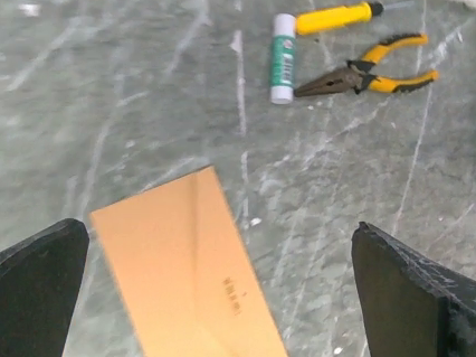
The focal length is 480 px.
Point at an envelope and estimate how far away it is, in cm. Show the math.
Location: (168, 233)
Edge pixels: (137, 335), (259, 286)
Size in the image = sqrt((259 - 137)^2 + (335 - 286)^2) = 131 px
Real size ≈ 11.0 cm
Distance = focal length * real size / size in the image = 480 * 11.0 / 131 = 40.3 cm
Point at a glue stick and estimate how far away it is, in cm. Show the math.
Location: (283, 35)
Edge pixels: (281, 103), (284, 14)
Size in the image = sqrt((284 - 281)^2 + (103 - 14)^2) = 89 px
Real size ≈ 8.5 cm
Distance = focal length * real size / size in the image = 480 * 8.5 / 89 = 45.8 cm
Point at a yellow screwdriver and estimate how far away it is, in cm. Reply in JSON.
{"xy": [320, 20], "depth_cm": 45.9}
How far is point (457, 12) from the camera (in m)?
0.53
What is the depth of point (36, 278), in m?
0.11
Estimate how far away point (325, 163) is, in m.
0.46
